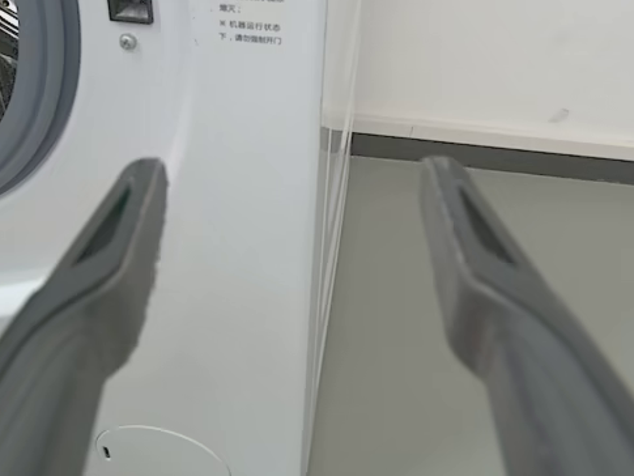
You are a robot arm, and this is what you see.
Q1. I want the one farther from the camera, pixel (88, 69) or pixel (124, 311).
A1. Looks like pixel (88, 69).

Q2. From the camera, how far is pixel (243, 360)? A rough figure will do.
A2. Depth: 18 in.

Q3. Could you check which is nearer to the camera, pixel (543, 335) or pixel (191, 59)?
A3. Should be pixel (543, 335).

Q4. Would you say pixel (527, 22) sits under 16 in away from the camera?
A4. No

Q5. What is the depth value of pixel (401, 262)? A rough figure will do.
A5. 34 in, roughly.

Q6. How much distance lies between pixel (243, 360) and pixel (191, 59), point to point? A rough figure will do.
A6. roughly 9 in

